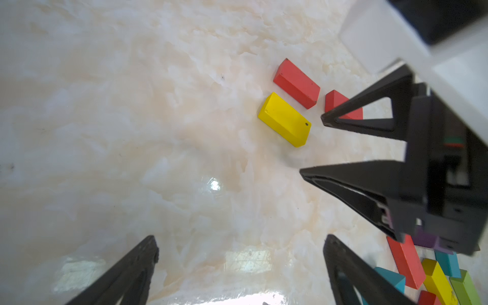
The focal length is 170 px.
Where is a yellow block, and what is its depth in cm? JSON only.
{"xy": [278, 115], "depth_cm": 18.6}
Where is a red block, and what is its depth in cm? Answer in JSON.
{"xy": [292, 79], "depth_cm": 20.8}
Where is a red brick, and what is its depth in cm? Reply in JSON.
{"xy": [334, 98], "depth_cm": 23.3}
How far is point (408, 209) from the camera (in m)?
0.09
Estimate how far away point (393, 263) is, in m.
0.23
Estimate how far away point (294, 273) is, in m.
0.17
